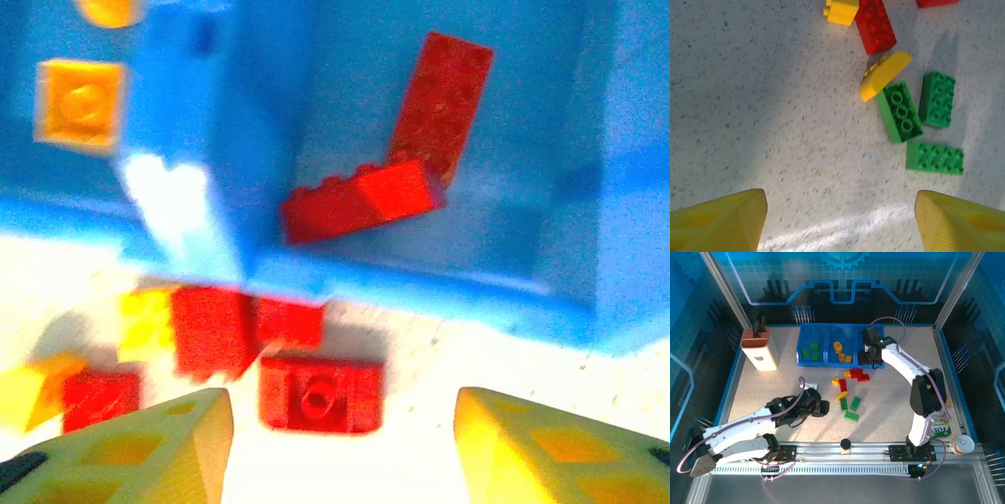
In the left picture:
[request] Is the containers at (439, 289) nearer the camera than the surface at (78, 371), or is it the reverse?
[reply] containers at (439, 289)
[request] Next, the distance between the containers at (439, 289) and the surface at (63, 100). (in cm) Leave out the unit.
[reply] 17.0
[request] Need to know the nearer one: the surface at (63, 100) or the surface at (440, 380).
[reply] surface at (63, 100)
[request] Of the two, the surface at (479, 391) and the surface at (426, 121), which is closest to the camera?
[reply] surface at (479, 391)
[request] Tell me if the surface at (387, 111) is beyond 30cm from the camera. Write 1 for yes and 0 for no.
[reply] 0
[request] How long would a straight line from the surface at (387, 111) to the surface at (440, 380) be in cm? Leave out the unit.
[reply] 13.6
